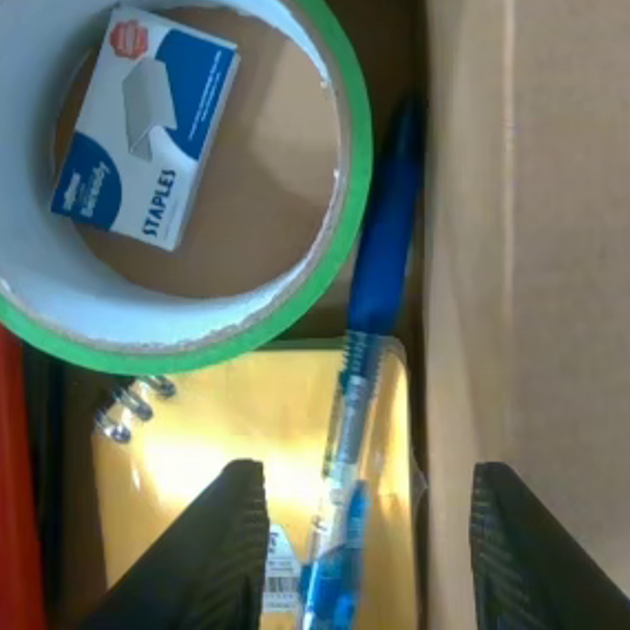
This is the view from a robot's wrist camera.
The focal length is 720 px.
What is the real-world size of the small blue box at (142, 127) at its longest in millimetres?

51 millimetres.

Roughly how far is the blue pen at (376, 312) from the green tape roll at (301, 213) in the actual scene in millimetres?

36 millimetres.

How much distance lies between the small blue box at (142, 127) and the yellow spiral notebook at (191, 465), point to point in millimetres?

83 millimetres.

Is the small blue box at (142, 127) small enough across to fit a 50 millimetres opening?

Yes.

